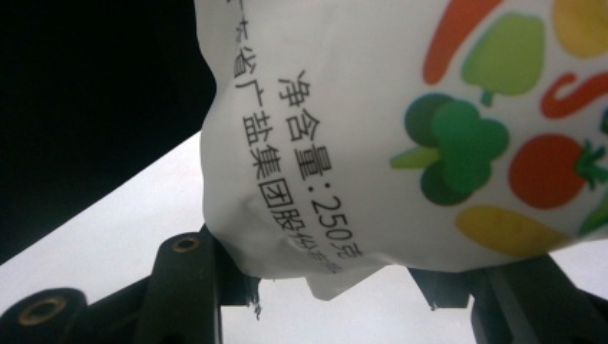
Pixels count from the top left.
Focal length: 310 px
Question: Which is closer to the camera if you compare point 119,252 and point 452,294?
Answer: point 452,294

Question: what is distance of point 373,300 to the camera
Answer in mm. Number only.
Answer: 176

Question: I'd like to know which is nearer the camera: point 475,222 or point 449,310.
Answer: point 475,222

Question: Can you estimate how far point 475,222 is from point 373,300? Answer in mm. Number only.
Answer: 135

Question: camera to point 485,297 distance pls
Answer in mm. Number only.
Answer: 66

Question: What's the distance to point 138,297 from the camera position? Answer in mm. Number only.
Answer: 67

